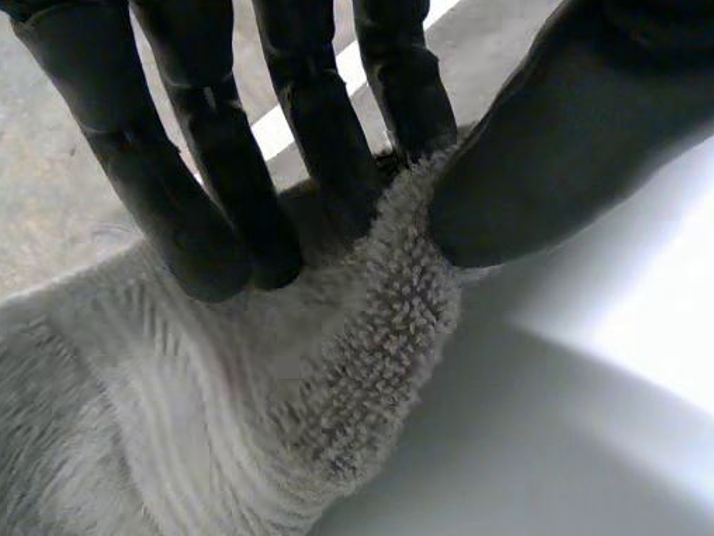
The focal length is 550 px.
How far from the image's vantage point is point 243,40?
661 mm

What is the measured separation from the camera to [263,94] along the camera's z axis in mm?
684

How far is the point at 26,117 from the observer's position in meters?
0.58

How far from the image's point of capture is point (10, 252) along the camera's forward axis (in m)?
0.60

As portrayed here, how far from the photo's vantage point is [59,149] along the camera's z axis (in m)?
0.60

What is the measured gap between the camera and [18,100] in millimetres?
572
